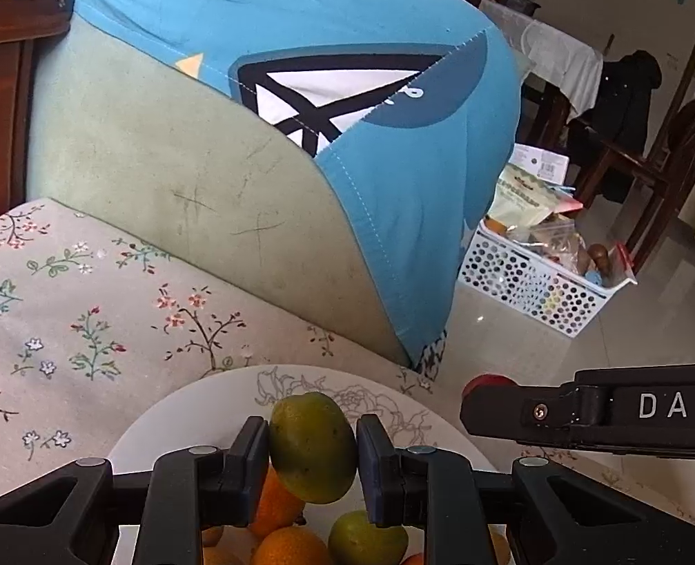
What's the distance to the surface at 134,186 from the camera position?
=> The range from the camera to the surface at 134,186 is 32.1 centimeters.
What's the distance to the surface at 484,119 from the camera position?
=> The range from the camera to the surface at 484,119 is 25.4 centimeters.
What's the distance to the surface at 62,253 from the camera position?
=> The range from the camera to the surface at 62,253 is 29.8 centimeters.
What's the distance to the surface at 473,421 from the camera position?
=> The range from the camera to the surface at 473,421 is 17.8 centimeters.
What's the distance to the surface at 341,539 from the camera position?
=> The range from the camera to the surface at 341,539 is 18.7 centimeters.
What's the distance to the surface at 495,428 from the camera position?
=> The range from the camera to the surface at 495,428 is 16.7 centimeters.
